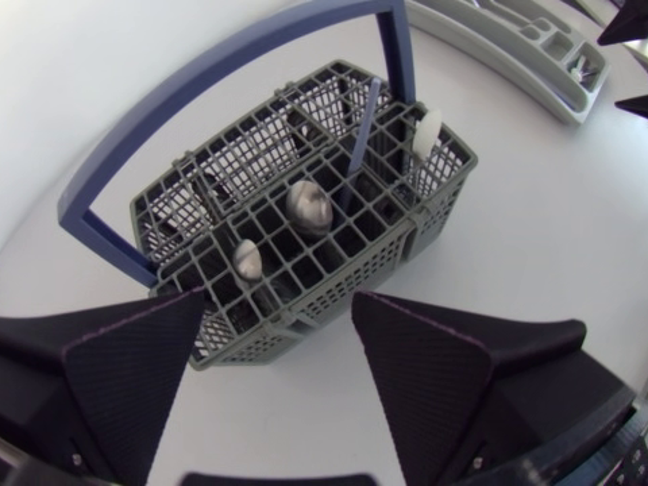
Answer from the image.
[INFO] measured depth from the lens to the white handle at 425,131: 16 cm.
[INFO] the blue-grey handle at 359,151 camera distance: 17 cm.
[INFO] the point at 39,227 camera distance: 39 cm.
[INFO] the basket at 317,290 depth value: 16 cm.
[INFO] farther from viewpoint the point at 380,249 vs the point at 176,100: The point at 380,249.
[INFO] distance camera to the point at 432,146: 16 cm.
